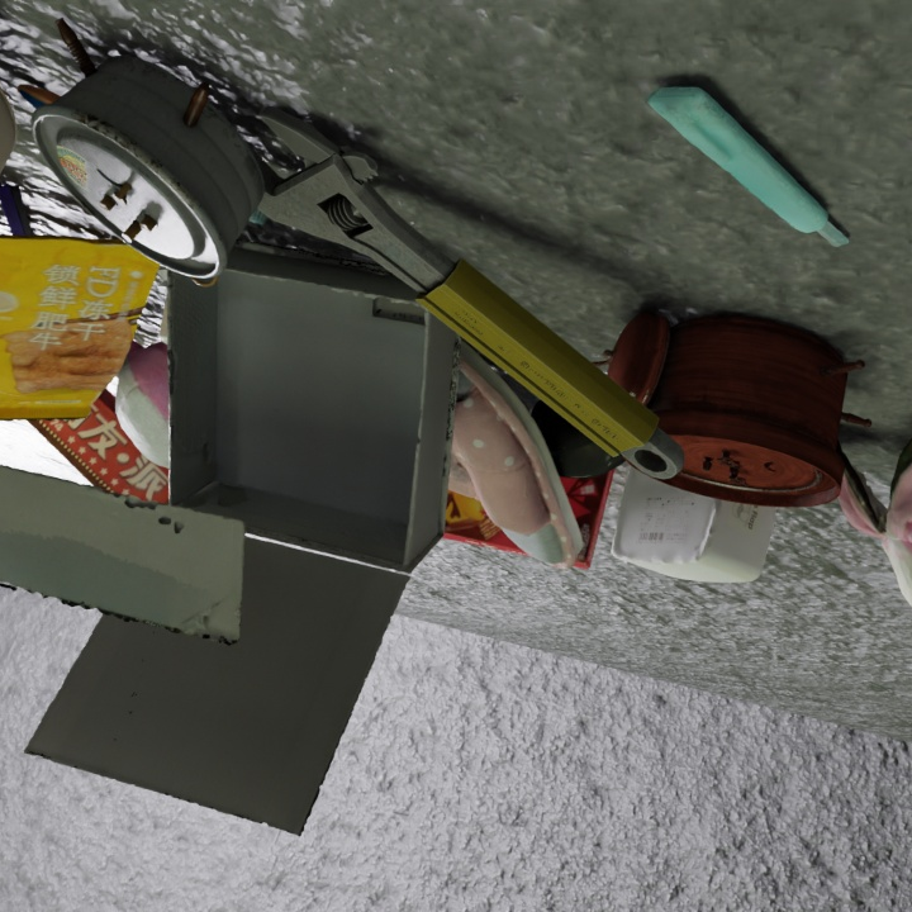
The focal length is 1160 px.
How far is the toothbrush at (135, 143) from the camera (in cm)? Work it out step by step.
Edges: (83, 78), (226, 254)
Actual size across the view ≈ 11.5 cm
Apparent size = √((226 − 83)² + (254 − 78)²) = 227 px
Depth = focal length × actual size / apparent size = 1160 × 11.5 / 227 = 58.8 cm
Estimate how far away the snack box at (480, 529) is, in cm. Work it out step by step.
Edges: (449, 493), (601, 527)
Actual size across the view ≈ 12.8 cm
Apparent size = √((601 − 449)² + (527 − 493)²) = 156 px
Depth = focal length × actual size / apparent size = 1160 × 12.8 / 156 = 95.2 cm
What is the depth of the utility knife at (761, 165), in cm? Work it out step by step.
Edges: (662, 87), (841, 246)
Actual size across the view ≈ 9.4 cm
Apparent size = √((841 − 662)² + (246 − 87)²) = 239 px
Depth = focal length × actual size / apparent size = 1160 × 9.4 / 239 = 45.6 cm
